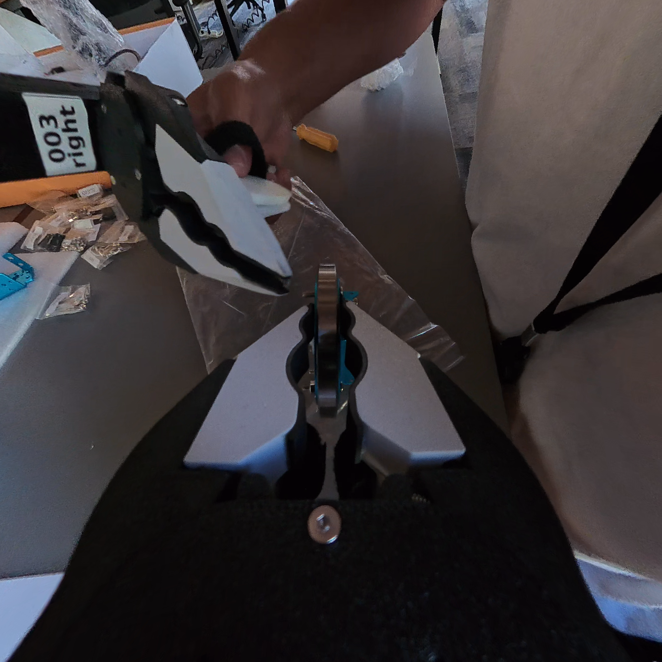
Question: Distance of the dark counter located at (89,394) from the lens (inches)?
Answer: 9.3 inches

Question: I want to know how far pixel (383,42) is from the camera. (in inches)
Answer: 9.1 inches

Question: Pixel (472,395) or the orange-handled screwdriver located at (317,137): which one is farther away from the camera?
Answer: The orange-handled screwdriver located at (317,137)

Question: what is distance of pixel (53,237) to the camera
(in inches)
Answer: 13.6 inches

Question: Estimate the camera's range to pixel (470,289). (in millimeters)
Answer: 233 millimeters

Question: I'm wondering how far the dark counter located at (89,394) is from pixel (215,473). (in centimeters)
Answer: 25.1 centimeters

